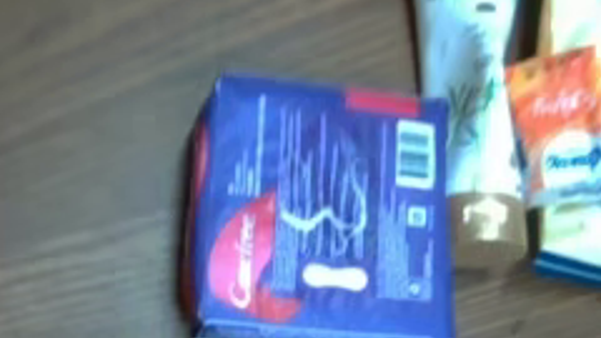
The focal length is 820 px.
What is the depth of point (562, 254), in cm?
41.0
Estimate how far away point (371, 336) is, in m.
0.366
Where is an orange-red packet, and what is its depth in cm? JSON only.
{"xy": [557, 86], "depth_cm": 40.5}
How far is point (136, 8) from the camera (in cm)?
44.2
